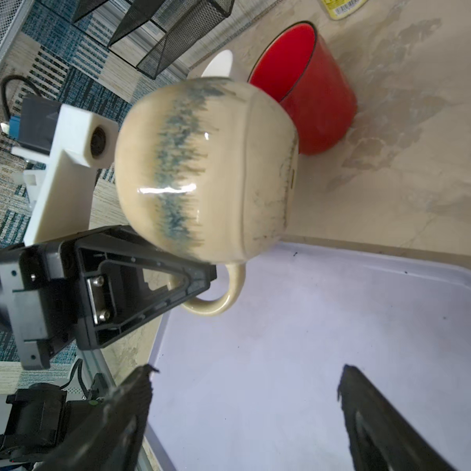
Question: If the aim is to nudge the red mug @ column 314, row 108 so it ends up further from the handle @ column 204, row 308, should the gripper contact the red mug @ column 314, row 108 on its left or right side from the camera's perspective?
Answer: Left

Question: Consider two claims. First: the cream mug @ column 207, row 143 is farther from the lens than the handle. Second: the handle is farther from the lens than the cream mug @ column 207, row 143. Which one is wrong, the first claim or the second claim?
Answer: The first claim

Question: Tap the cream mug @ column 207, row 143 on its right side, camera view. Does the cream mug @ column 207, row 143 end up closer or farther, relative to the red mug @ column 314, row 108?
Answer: Farther

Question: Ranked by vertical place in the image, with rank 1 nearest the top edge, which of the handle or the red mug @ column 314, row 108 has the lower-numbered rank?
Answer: The red mug

